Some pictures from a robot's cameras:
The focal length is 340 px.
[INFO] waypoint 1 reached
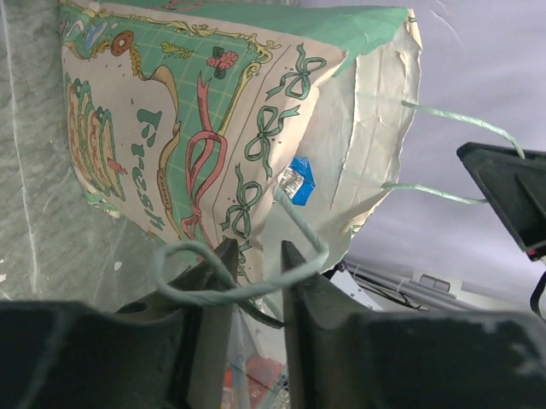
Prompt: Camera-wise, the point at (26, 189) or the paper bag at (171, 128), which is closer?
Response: The paper bag at (171, 128)

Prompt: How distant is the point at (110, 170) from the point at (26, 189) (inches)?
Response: 4.4 inches

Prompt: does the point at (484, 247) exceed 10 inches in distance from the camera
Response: Yep

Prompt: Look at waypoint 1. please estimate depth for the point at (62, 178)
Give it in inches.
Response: 11.9 inches

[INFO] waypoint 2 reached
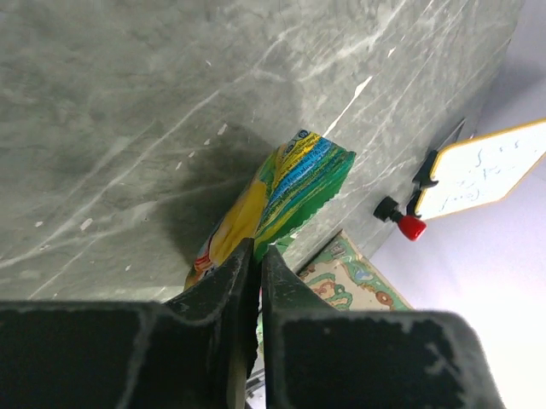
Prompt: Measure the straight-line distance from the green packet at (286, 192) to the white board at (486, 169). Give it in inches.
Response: 22.6 inches

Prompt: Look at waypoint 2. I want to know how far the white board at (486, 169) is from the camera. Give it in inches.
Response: 22.9 inches

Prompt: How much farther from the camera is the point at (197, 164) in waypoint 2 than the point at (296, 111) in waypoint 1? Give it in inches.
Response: 1.6 inches

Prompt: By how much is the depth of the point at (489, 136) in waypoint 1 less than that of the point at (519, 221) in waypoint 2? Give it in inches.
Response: 8.9 inches

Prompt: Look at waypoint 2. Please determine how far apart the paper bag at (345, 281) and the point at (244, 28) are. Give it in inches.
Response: 12.6 inches

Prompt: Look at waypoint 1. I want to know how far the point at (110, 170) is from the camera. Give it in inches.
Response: 9.0 inches

